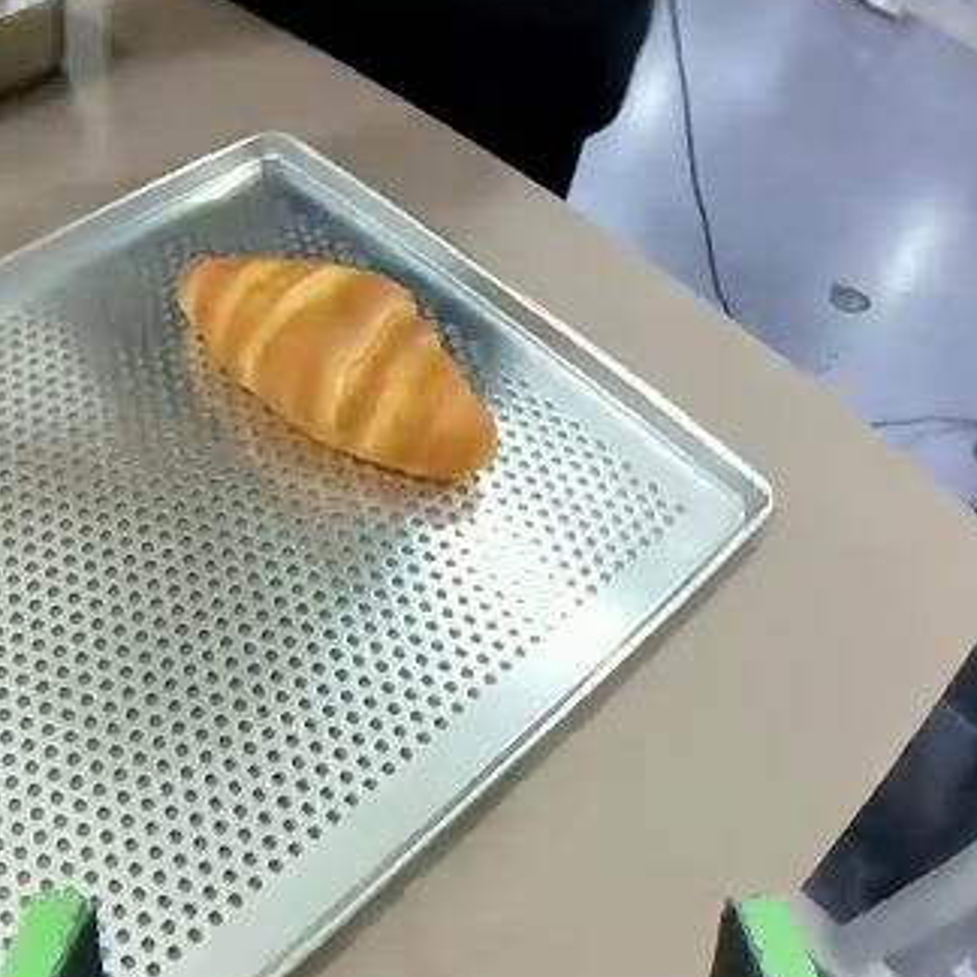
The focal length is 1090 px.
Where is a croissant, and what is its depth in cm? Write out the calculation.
Pixel: (333, 345)
Endpoints: (305, 430), (381, 276)
Size in pixels = sqrt((381 - 305)^2 + (430 - 276)^2) = 172 px
True size ≈ 6.5 cm
Distance from the camera = focal length * true size / size in pixels = 1090 * 6.5 / 172 = 41.2 cm
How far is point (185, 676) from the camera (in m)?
0.359
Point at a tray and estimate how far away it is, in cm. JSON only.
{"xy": [4, 616], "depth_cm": 36.4}
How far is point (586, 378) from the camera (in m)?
0.448
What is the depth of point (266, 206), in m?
0.488
